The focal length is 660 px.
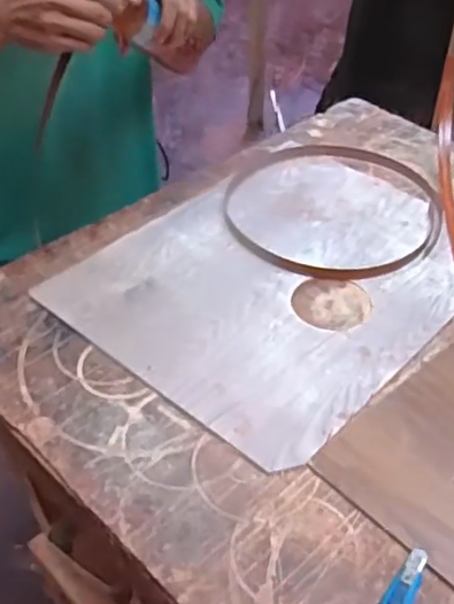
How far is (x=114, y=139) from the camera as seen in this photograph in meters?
1.096

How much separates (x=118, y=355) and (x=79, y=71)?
414 mm

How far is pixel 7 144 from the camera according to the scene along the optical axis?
1.011m

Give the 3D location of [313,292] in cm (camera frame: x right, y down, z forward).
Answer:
(12.9, -1.1, 98.6)

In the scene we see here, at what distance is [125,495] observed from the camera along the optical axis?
29.32 inches

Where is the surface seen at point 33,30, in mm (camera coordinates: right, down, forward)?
(-200, -279, 757)

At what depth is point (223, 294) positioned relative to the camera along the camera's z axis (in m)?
0.981

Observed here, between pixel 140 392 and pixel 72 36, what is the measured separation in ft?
1.352

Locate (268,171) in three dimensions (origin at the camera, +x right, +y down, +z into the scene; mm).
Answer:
(77, -227, 1225)

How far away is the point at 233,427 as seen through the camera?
2.622 feet

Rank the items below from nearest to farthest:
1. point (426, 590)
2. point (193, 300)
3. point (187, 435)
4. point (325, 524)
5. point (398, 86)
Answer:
point (426, 590), point (325, 524), point (187, 435), point (193, 300), point (398, 86)

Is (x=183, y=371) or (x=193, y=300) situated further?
(x=193, y=300)

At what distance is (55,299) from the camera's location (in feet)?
3.230

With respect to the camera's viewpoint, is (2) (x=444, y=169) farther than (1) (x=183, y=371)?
Yes

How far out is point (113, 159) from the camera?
1.108 m

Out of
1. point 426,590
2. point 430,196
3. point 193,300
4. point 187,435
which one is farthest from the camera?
point 430,196

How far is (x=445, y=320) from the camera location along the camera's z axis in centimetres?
93.6

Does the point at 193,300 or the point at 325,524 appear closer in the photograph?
the point at 325,524

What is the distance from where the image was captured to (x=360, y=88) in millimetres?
2603

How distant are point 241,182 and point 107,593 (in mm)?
784

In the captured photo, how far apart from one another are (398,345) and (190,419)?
0.306m

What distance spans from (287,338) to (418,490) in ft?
0.926

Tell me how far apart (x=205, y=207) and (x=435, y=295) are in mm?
412
